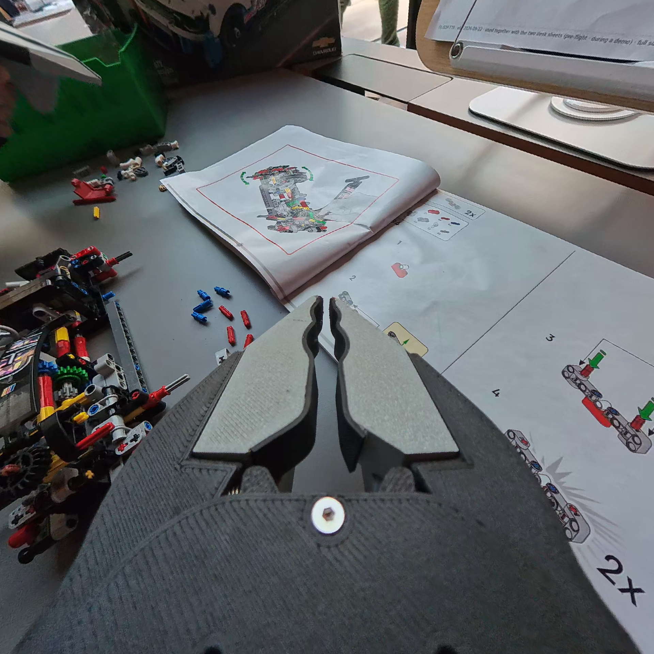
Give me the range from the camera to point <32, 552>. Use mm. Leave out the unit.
138
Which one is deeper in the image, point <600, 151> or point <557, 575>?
point <600, 151>
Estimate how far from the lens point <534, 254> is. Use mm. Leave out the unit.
210
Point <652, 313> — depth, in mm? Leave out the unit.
172
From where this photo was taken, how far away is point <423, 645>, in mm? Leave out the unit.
37
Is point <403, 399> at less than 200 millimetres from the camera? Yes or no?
yes
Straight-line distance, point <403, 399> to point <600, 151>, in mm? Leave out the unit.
350
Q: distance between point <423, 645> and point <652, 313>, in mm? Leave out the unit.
239
